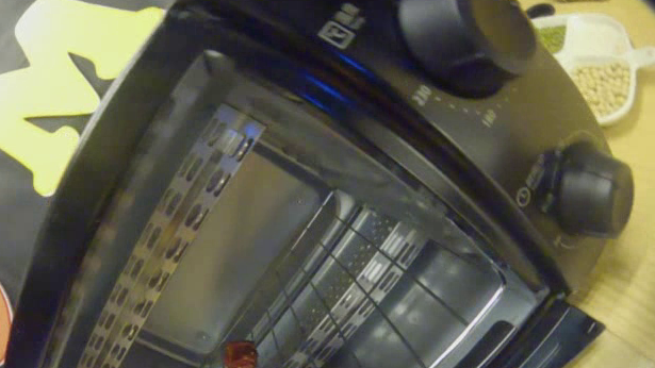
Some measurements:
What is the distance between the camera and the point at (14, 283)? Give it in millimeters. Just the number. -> 334
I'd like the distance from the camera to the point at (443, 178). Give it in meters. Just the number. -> 0.095
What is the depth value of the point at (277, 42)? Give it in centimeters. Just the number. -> 7.2
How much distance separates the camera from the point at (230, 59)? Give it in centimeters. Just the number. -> 7.8
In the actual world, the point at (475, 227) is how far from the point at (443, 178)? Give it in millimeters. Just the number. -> 28
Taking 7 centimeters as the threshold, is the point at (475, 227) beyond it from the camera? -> yes
